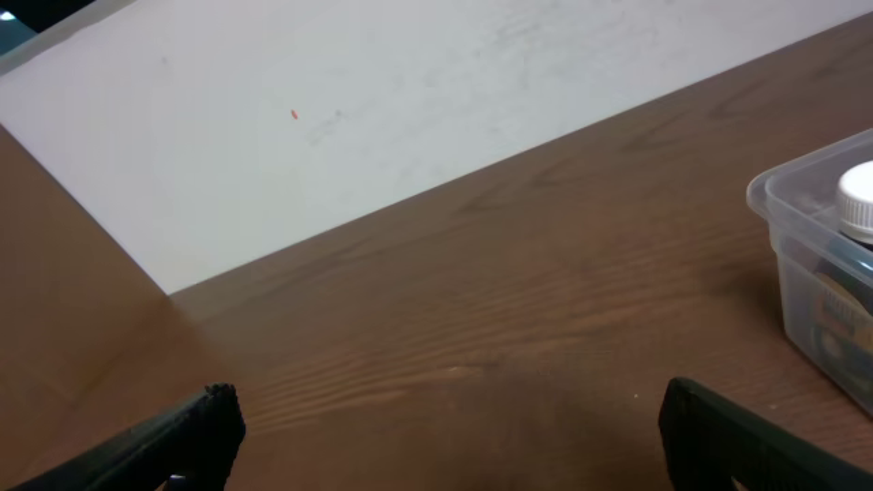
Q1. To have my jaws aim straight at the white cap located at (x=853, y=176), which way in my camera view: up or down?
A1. up

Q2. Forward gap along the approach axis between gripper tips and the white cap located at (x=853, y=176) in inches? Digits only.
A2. 3.7

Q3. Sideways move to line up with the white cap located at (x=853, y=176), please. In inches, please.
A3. right by 6.3

